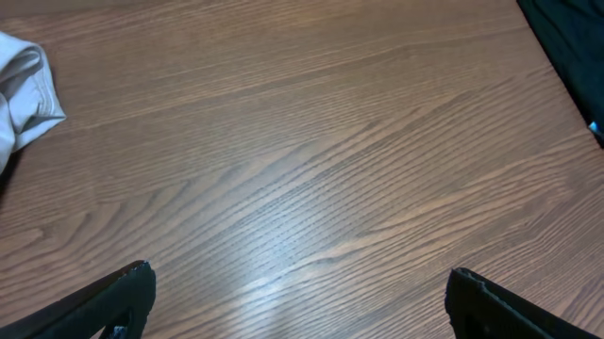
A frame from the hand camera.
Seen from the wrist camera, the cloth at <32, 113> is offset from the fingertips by 257 millimetres left.
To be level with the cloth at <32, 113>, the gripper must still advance 212 millimetres.
